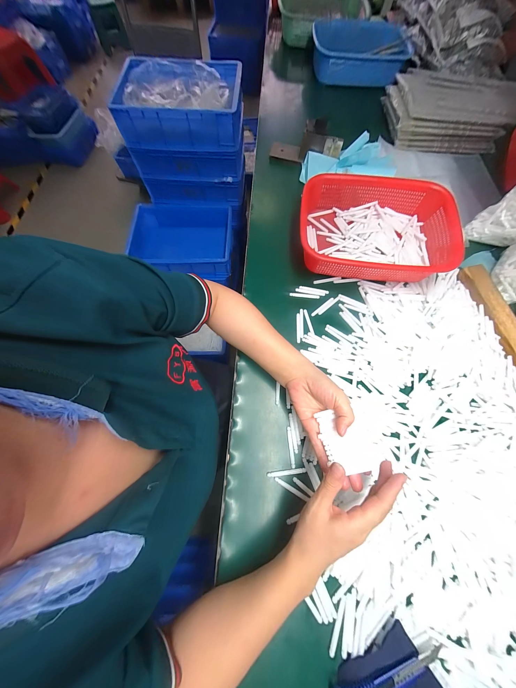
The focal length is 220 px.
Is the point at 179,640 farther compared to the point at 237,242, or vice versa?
the point at 237,242

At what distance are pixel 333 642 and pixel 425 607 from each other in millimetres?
124

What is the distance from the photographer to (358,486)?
272 millimetres

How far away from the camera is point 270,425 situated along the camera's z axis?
35.8 centimetres

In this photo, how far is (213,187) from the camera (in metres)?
0.897

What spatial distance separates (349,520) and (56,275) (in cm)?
35.2

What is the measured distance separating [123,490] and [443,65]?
1116 millimetres

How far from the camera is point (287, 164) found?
570 mm

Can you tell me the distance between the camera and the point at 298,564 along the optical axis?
23.8cm

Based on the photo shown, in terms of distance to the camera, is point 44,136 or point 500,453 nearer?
point 500,453

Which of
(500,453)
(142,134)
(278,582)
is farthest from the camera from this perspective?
(142,134)

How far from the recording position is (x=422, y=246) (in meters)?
0.457

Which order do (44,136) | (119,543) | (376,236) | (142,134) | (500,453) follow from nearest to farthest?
(119,543), (500,453), (376,236), (142,134), (44,136)

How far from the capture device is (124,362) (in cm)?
20.5

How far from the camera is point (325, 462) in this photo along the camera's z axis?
28.6 centimetres

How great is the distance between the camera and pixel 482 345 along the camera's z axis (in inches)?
15.86

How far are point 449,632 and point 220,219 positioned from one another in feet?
4.077

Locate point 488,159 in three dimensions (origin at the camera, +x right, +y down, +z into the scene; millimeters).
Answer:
(628, -502, 600)

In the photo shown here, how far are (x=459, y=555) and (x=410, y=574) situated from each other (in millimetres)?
75

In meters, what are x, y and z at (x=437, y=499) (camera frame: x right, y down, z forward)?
(0.259, 0.226, 0.320)

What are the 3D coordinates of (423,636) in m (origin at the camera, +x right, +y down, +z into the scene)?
(0.204, 0.360, 0.271)

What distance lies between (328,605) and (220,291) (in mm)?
458

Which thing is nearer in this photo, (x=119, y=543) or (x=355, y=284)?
(x=119, y=543)
